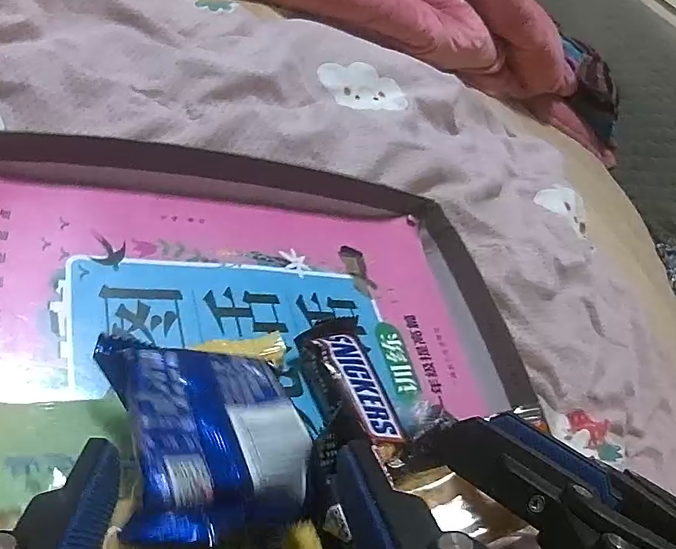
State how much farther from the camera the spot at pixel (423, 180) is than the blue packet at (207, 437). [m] 0.267
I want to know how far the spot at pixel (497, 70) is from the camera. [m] 0.943
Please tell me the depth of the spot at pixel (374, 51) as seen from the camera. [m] 0.486
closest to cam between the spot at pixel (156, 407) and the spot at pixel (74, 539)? spot at pixel (74, 539)
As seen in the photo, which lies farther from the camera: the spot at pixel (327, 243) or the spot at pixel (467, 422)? spot at pixel (327, 243)
